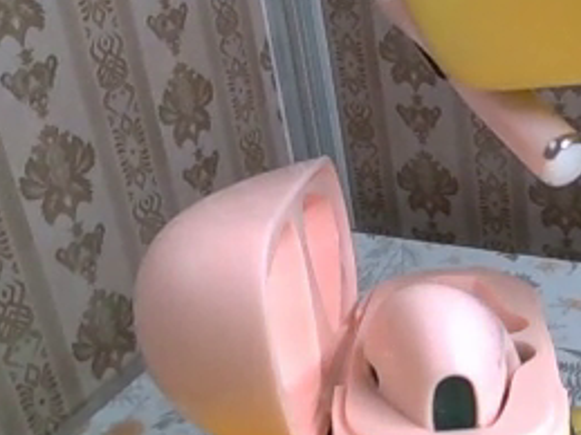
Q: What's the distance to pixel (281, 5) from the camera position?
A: ~82.7 centimetres.
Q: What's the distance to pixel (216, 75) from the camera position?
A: ~79.0 centimetres.
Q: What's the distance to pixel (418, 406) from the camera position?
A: ~7.0 centimetres.
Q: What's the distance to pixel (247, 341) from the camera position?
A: ~6.8 centimetres.
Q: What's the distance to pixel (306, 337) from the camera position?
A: ~7.6 centimetres.
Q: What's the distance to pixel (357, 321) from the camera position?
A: ~8.6 centimetres.
